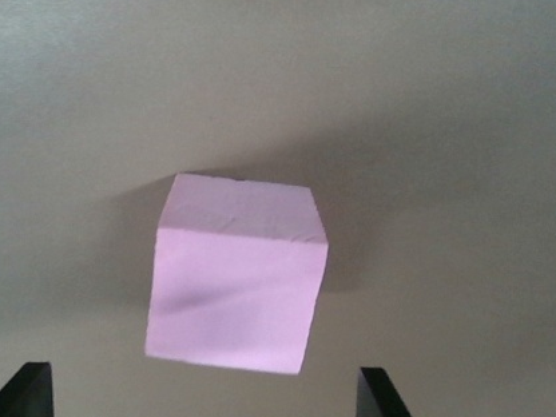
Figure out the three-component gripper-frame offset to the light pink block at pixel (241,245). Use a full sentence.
Relative to the gripper's fingertips, the light pink block at pixel (241,245) is positioned 0.4 in to the right, 1.7 in up and 1.2 in forward.
